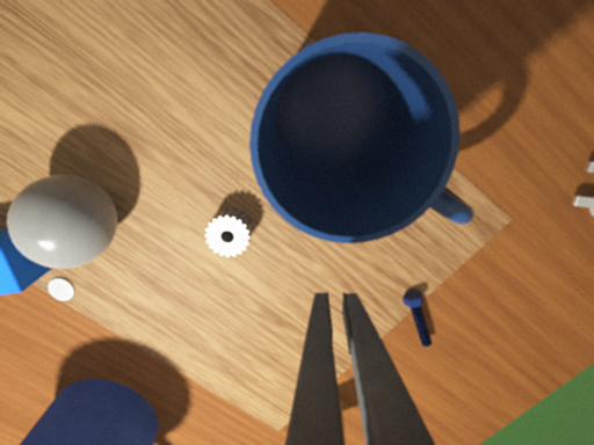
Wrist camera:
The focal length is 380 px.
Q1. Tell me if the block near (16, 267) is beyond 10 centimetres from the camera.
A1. Yes

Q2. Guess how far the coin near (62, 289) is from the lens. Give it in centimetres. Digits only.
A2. 28.0

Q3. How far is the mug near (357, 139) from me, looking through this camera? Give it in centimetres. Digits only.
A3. 23.3

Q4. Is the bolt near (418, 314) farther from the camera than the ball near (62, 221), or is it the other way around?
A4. bolt

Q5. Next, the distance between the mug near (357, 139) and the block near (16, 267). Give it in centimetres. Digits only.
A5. 23.1

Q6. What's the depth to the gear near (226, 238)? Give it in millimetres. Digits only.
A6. 252

